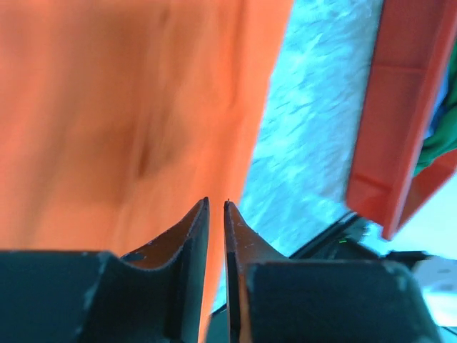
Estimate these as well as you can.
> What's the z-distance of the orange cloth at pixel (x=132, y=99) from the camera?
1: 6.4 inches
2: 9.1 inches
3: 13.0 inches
1
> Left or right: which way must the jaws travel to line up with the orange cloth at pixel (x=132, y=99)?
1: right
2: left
2
